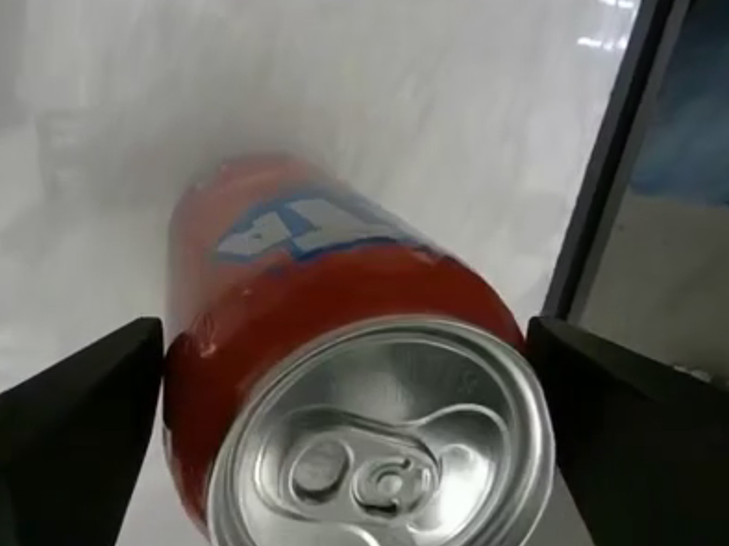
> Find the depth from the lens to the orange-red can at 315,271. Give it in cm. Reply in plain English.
Looking through the camera, the orange-red can at 315,271 is about 8.9 cm away.
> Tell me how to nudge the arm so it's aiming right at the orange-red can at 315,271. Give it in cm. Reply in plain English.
You point straight at the orange-red can at 315,271 after moving 0.5 cm to the left and 2.0 cm up.
